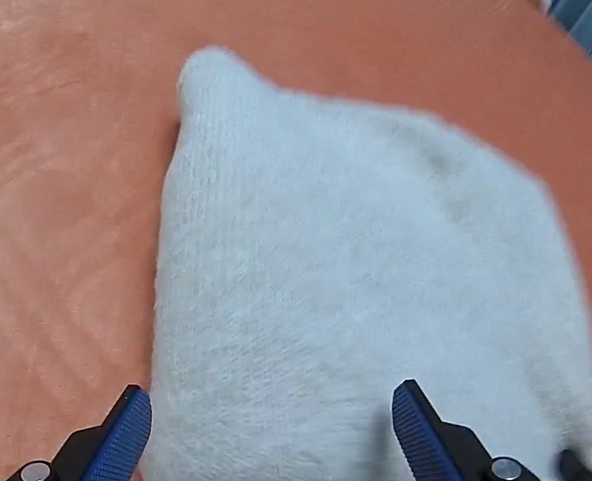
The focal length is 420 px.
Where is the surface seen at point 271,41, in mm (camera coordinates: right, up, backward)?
(-21, 197, -380)

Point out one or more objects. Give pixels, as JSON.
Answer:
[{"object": "folded pale grey knitted garment", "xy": [338, 298]}]

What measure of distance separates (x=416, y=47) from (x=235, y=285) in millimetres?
446

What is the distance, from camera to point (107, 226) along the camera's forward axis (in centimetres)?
21.7

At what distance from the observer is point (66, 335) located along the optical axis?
7.11 inches

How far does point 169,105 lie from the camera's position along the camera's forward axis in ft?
0.922

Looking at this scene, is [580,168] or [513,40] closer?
[580,168]

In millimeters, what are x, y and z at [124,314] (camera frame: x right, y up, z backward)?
(-86, -36, -195)

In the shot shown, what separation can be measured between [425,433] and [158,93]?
0.282m

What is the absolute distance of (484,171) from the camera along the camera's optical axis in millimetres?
255

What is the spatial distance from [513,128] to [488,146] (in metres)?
0.089

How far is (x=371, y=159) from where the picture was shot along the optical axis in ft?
0.768

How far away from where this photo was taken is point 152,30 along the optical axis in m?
0.339

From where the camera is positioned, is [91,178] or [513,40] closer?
[91,178]

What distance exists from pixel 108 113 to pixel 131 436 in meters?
0.236

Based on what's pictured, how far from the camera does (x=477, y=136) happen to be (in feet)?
1.320

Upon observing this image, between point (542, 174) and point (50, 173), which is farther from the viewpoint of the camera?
point (542, 174)

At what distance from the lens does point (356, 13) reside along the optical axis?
18.79 inches
